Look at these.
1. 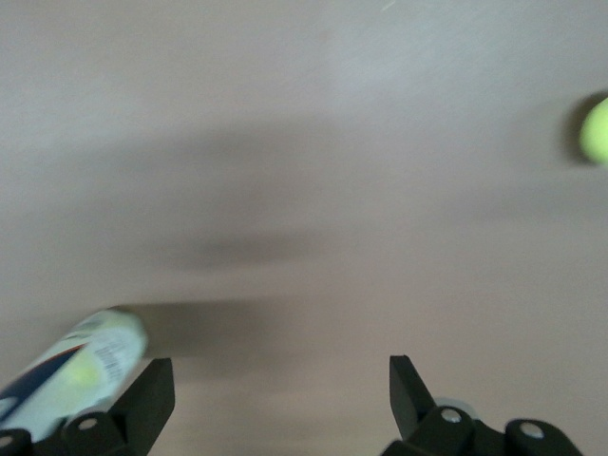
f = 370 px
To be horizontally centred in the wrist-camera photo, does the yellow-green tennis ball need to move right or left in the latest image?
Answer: Left
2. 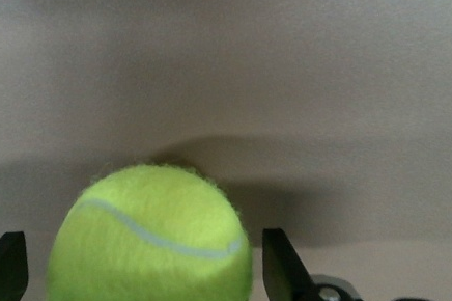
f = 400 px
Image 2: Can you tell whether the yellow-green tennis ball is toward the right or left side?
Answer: Left
